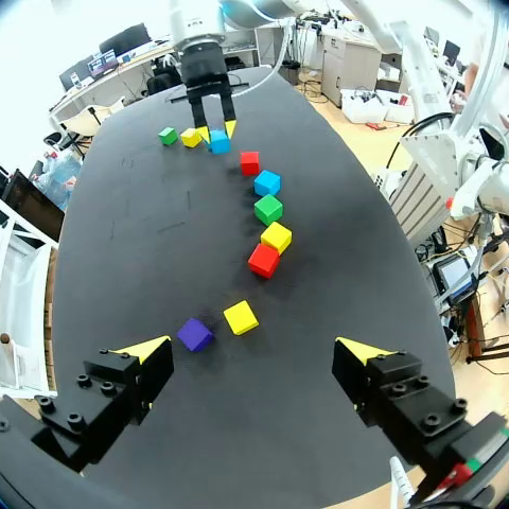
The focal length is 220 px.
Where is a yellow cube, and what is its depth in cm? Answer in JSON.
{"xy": [240, 317], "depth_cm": 25.8}
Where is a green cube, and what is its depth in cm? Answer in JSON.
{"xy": [268, 209], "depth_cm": 31.2}
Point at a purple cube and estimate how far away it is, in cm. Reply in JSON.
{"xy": [193, 333], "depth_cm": 25.4}
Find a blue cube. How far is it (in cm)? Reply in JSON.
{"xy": [268, 182], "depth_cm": 33.1}
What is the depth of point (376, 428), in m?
0.20
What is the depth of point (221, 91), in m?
0.30
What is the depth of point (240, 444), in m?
0.21
